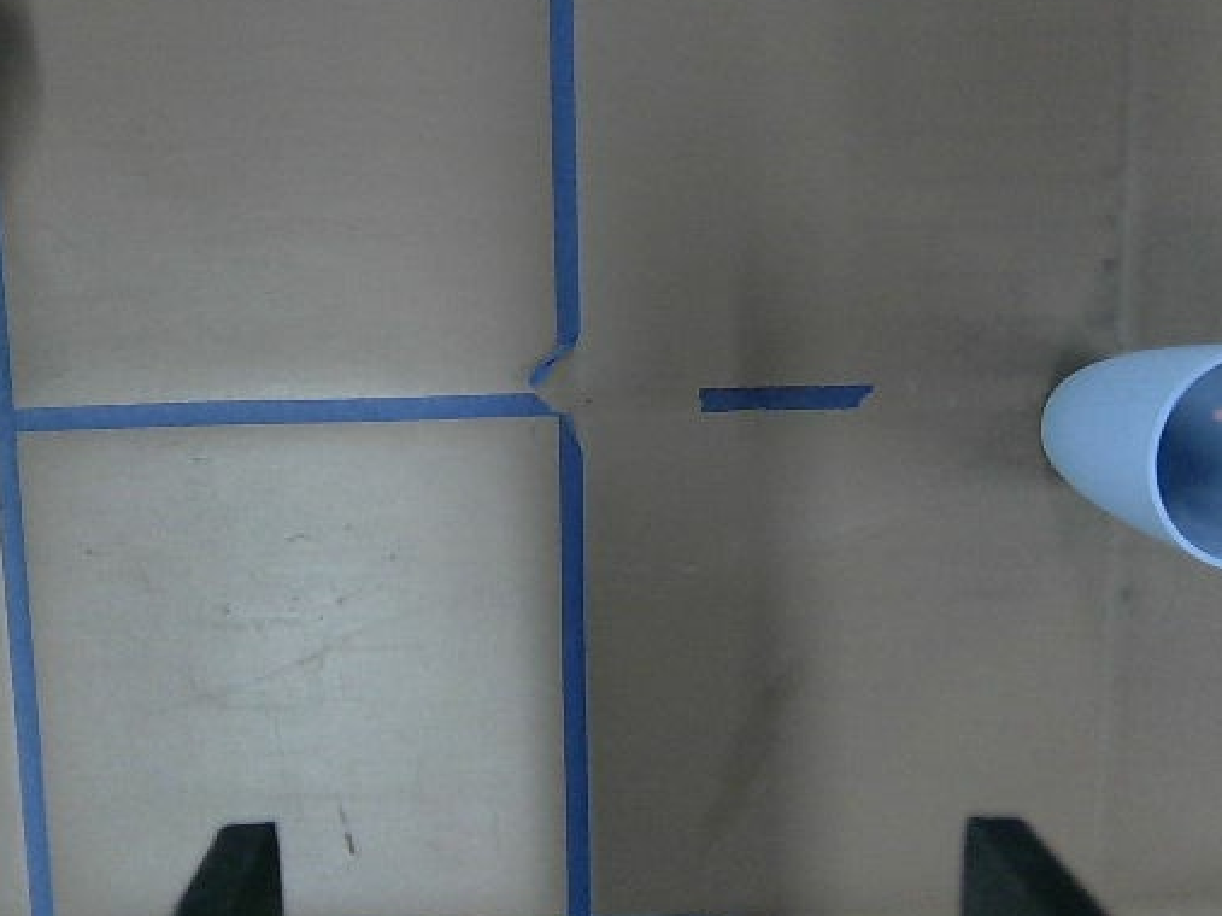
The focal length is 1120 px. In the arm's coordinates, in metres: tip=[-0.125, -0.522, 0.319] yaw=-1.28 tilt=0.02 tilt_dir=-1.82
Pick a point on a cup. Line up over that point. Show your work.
Cup: at (1187, 451)
Where the gripper would land: (554, 476)
Offset right in the picture ≈ 0.264 m
Offset up in the picture ≈ 0.009 m
Picture right, in the arm's axes = (cos(yaw), sin(yaw)) = (cos(-1.28), sin(-1.28)) = (0.287, -0.958)
Picture up, in the arm's axes = (-sin(yaw), cos(yaw)) = (0.958, 0.287)
Move = offset right · picture right + offset up · picture up = 0.264 · (0.287, -0.958) + 0.009 · (0.958, 0.287) = (0.084, -0.250) m
Goal = tip + move = (-0.125, -0.522) + (0.084, -0.250) = (-0.041, -0.772) m
Distance to move = √(0.084² + (-0.250)²) = 0.264 m
Lined up before the move (within 0.02 m)? 0.264 ≥ 0.02, so no
